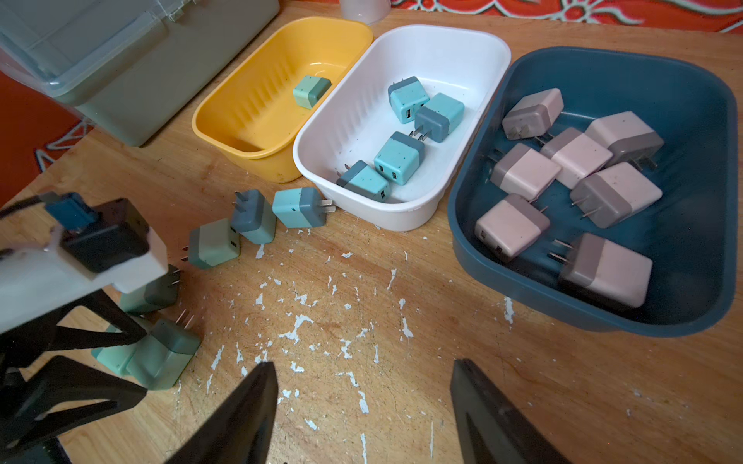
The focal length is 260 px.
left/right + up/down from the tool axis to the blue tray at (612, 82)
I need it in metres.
0.25 right and 0.09 up
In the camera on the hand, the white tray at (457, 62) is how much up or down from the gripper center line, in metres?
0.11 up
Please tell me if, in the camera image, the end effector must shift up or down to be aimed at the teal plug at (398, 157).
up
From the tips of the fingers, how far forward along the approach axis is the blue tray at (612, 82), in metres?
0.23
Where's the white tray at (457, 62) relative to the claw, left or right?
right
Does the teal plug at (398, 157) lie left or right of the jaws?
right
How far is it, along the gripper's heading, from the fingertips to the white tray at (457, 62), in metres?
0.32
